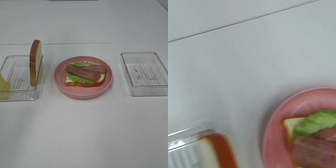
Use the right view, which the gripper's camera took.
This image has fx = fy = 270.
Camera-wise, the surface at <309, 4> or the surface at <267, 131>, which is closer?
surface at <267, 131>
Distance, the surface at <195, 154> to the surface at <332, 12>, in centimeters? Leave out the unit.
32.8
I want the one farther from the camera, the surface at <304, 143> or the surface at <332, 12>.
surface at <332, 12>
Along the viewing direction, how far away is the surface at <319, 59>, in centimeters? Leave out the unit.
45.5
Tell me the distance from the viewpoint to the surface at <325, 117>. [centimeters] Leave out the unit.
40.0
